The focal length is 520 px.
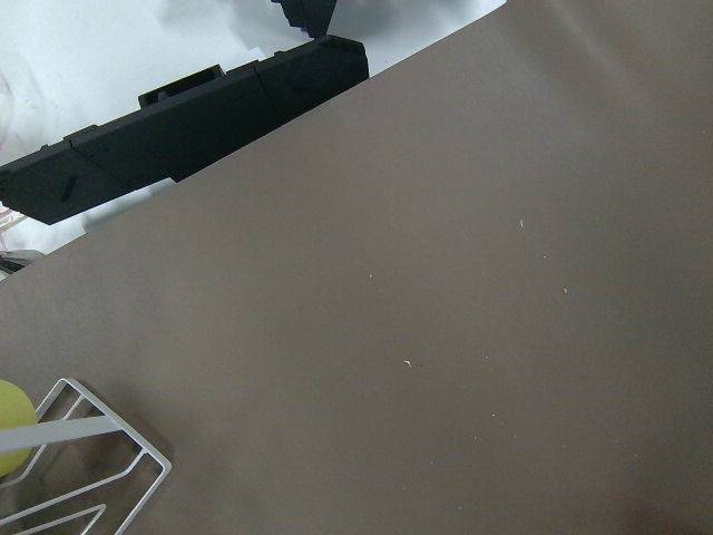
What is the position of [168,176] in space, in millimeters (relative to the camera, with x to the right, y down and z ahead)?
(-213, -106, 587)

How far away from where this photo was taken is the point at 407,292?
474mm

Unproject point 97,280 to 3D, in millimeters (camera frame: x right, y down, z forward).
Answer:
(-251, 9, 501)

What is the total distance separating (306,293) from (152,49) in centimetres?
41.4

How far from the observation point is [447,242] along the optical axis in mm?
480

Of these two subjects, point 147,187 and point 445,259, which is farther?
point 147,187

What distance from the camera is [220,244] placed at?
19.59 inches

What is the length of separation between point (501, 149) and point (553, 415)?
245 mm

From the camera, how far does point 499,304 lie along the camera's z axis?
18.31 inches

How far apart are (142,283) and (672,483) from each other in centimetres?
49.8

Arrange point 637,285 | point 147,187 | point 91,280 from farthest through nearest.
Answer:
point 147,187 > point 91,280 > point 637,285

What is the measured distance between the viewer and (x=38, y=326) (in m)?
0.50

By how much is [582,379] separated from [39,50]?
756mm

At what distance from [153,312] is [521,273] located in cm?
34.4

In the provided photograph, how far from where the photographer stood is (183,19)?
66.6 centimetres

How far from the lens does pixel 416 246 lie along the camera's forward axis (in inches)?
18.96

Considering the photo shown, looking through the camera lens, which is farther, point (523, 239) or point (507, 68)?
point (507, 68)

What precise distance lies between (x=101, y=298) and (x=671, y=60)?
59.3 cm

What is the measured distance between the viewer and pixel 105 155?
0.50m

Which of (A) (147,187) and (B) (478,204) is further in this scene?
(A) (147,187)

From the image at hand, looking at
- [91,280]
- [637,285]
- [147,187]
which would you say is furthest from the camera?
[147,187]

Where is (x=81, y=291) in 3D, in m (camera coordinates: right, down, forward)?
(-0.266, 0.020, 0.500)

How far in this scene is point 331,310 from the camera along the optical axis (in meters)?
0.48
